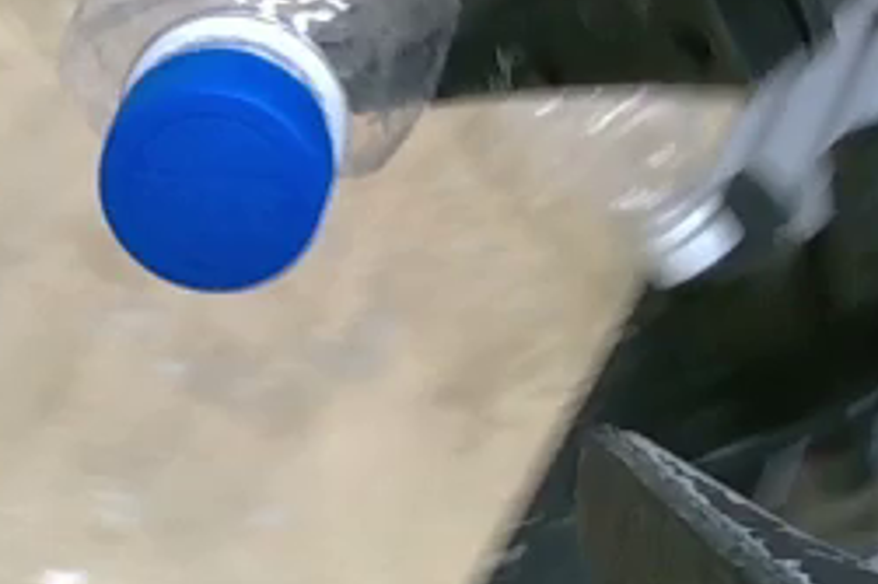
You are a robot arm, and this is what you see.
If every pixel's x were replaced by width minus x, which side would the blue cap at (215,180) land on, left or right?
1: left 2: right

2

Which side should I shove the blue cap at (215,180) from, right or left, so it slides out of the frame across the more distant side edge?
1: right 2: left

2

